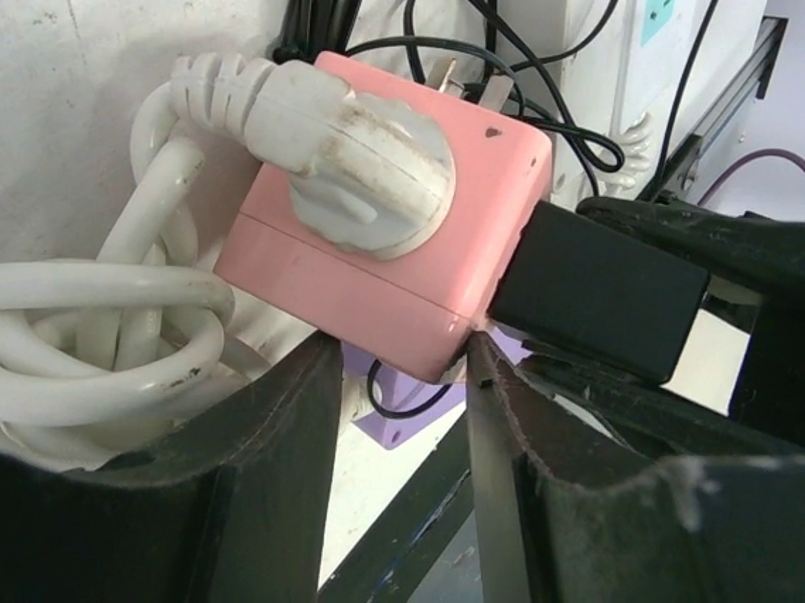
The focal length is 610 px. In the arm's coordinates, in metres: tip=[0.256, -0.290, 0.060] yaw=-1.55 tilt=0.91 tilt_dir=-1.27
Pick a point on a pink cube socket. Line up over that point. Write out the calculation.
Pink cube socket: at (401, 306)
Spot straight below the gripper: (255, 253)
Offset right in the image ≈ -0.008 m (as if seen from straight overhead; perspective puts the point's pixel right of the landing spot)
Offset up in the image ≈ 0.021 m (as if seen from straight overhead; perspective puts the point's pixel below the landing spot)
Image right, in the arm's axes = (cos(yaw), sin(yaw)) = (cos(-1.55), sin(-1.55)) = (0.021, -1.000)
Image up, in the arm's axes = (-sin(yaw), cos(yaw)) = (1.000, 0.021)
Move = offset right · image right + offset up · image up = -0.008 · (0.021, -1.000) + 0.021 · (1.000, 0.021) = (0.021, 0.008) m
Target = tip + move = (0.256, -0.290) + (0.021, 0.008) = (0.277, -0.282) m
Length of the move = √(0.021² + 0.008²) = 0.022 m
Lined up to begin with (within 0.02 m)? 0.022 ≥ 0.02, so no
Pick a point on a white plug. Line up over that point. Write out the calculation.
White plug: at (364, 156)
Spot straight below the gripper: (255, 253)
Offset right in the image ≈ -0.010 m (as if seen from straight overhead; perspective puts the point's pixel right of the landing spot)
Offset up in the image ≈ 0.054 m
Image right, in the arm's axes = (cos(yaw), sin(yaw)) = (cos(-1.55), sin(-1.55)) = (0.021, -1.000)
Image up, in the arm's axes = (-sin(yaw), cos(yaw)) = (1.000, 0.021)
Move = offset right · image right + offset up · image up = -0.010 · (0.021, -1.000) + 0.054 · (1.000, 0.021) = (0.054, 0.011) m
Target = tip + move = (0.256, -0.290) + (0.054, 0.011) = (0.310, -0.279) m
Length of the move = √(0.054² + 0.011²) = 0.055 m
Lined up to begin with (within 0.02 m)? 0.055 ≥ 0.02, so no
